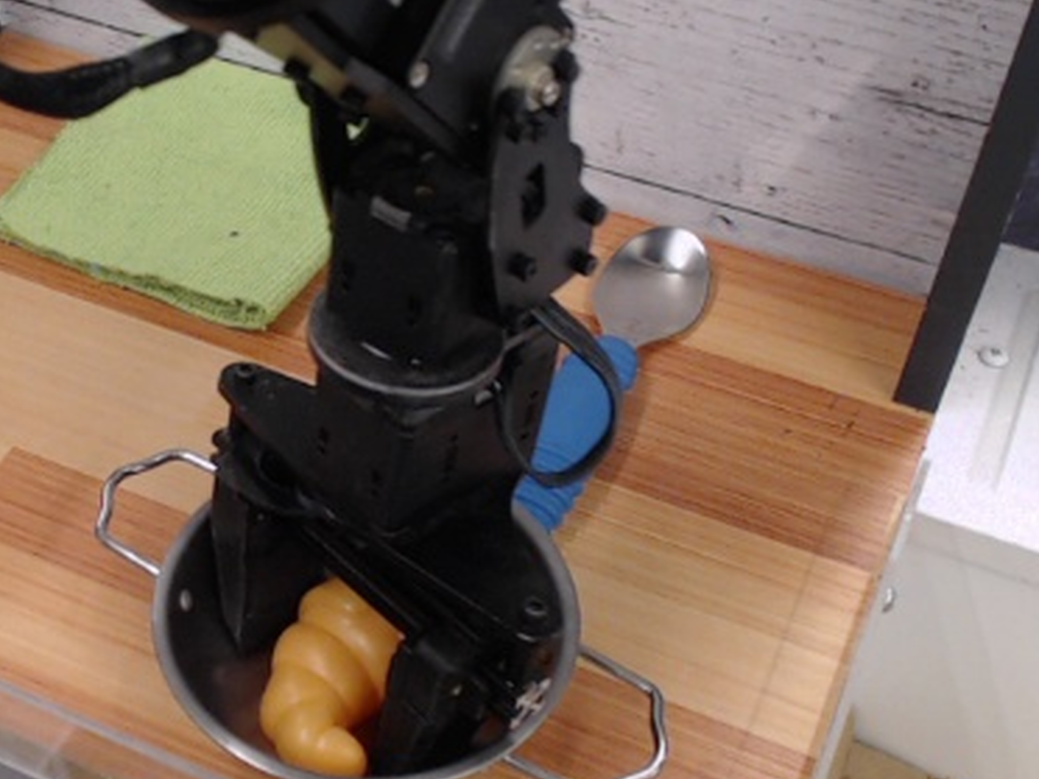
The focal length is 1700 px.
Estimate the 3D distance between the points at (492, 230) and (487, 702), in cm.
11.0
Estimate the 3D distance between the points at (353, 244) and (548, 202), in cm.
3.8
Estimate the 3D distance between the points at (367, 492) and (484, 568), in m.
0.03
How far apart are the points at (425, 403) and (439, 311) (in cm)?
2.0
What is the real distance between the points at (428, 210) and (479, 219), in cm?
1.0
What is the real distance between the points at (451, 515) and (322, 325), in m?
0.06
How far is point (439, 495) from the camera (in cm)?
35.9
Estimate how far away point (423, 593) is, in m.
0.37
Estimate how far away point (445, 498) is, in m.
0.36
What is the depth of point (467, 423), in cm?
35.0
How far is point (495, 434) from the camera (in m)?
0.36
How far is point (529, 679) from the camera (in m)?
0.35
